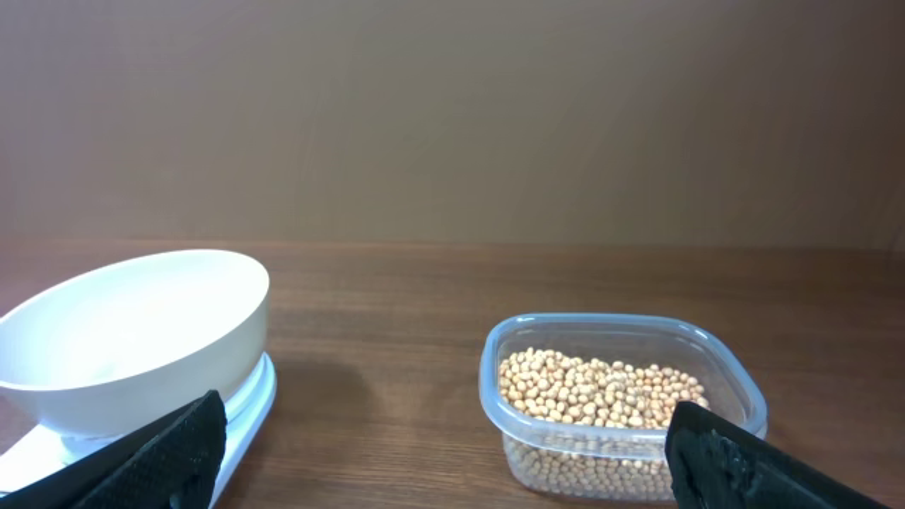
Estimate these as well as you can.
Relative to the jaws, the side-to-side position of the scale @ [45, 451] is 265 mm left.
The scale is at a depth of 299 mm.
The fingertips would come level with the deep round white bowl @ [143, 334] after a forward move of 230 mm.
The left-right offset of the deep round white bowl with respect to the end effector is 245 mm left.
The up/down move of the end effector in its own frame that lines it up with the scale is 172 mm down.
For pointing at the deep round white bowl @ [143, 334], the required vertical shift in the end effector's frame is down.
